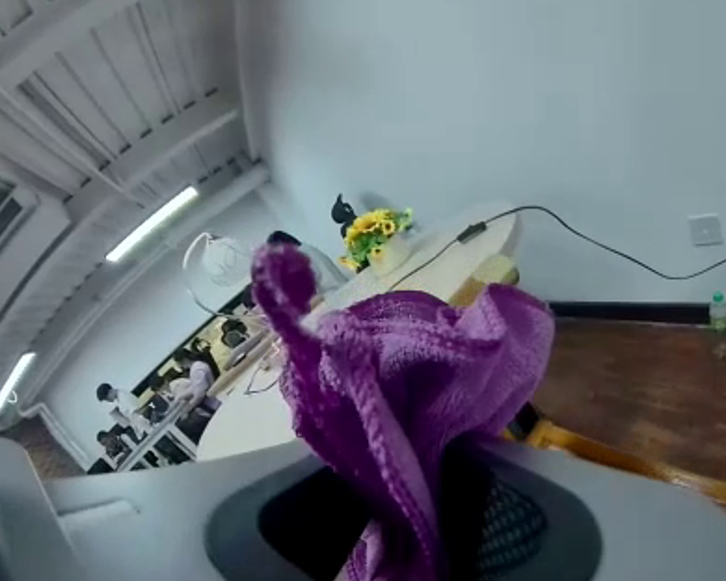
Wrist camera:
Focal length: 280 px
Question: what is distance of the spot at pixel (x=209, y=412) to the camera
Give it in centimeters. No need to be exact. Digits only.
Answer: 227

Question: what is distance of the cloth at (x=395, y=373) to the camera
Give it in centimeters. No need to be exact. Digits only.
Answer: 8

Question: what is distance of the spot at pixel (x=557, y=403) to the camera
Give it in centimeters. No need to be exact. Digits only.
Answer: 80

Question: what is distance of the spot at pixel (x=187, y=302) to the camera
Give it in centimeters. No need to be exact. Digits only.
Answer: 343

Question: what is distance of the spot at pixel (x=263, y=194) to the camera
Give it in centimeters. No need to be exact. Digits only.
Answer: 356

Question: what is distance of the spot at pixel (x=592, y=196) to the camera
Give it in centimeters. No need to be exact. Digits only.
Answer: 66

